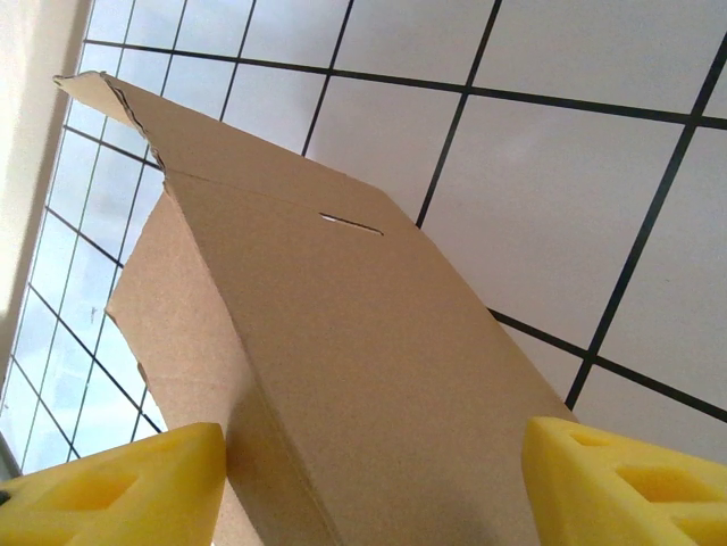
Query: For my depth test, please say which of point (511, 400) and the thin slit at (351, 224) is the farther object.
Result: the thin slit at (351, 224)
